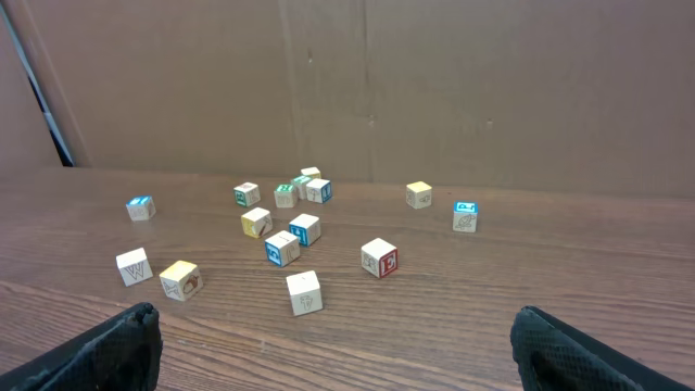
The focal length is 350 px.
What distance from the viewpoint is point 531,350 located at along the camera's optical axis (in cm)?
8.6

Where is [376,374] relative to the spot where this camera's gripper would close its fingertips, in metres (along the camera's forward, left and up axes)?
(0.197, -0.027, -0.115)

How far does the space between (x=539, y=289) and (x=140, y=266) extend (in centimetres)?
45.5

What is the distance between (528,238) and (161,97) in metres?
0.75

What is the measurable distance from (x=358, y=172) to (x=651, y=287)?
44.2 centimetres

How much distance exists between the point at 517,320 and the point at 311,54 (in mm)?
580

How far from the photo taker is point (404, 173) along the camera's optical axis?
636 millimetres

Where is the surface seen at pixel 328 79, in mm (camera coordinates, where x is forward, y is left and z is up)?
(606, 28, 197)

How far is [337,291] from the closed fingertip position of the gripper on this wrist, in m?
0.30

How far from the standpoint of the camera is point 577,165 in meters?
0.54

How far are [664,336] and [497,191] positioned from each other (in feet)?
1.00

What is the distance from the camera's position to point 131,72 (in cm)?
75.2

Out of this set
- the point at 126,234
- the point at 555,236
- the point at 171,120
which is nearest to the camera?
the point at 555,236

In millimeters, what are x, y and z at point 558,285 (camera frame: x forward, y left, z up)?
(371, -227, -96)

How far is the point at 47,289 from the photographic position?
0.43 meters

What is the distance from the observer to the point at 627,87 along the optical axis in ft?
1.58

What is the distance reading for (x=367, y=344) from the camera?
0.32 m

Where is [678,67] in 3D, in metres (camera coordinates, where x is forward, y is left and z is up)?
(0.458, -0.437, 0.165)

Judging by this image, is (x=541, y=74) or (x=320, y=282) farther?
(x=541, y=74)

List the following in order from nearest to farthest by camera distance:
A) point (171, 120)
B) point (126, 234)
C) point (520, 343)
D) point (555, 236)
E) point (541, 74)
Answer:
1. point (520, 343)
2. point (555, 236)
3. point (541, 74)
4. point (126, 234)
5. point (171, 120)

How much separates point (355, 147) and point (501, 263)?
1.084 ft

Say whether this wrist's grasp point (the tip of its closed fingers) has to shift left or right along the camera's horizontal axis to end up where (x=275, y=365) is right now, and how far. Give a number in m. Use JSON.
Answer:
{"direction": "left", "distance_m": 0.060}

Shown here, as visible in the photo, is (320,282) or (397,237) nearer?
(320,282)

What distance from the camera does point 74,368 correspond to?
0.07 meters

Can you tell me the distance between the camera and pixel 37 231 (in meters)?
0.58

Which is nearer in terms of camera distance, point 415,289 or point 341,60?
point 415,289

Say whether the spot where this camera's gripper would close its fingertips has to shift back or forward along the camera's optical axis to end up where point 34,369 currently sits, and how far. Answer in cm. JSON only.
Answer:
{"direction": "back", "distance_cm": 3.5}
